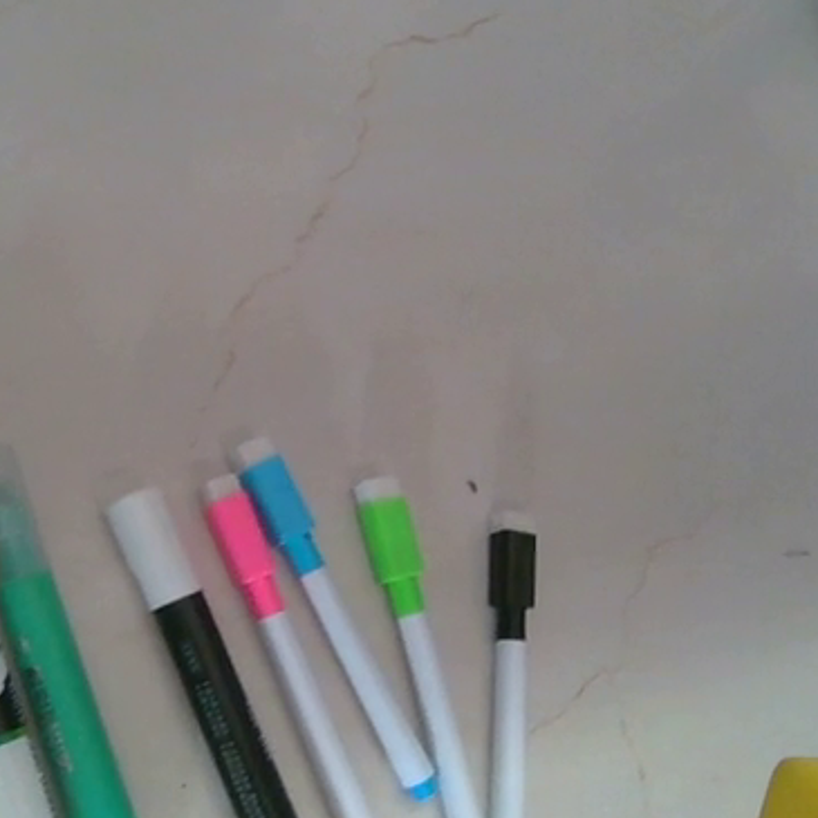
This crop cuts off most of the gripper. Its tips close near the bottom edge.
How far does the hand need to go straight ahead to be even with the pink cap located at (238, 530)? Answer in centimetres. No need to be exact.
15

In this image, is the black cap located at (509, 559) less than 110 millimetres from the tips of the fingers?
No.

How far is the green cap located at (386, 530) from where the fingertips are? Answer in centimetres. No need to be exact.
17

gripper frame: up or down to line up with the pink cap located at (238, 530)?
down

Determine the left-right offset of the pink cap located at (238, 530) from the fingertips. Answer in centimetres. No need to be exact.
2 left

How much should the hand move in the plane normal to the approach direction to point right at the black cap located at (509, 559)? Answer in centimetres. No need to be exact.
6 right, 7 down

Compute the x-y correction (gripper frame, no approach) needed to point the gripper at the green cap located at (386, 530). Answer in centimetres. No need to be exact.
2 right, 6 down

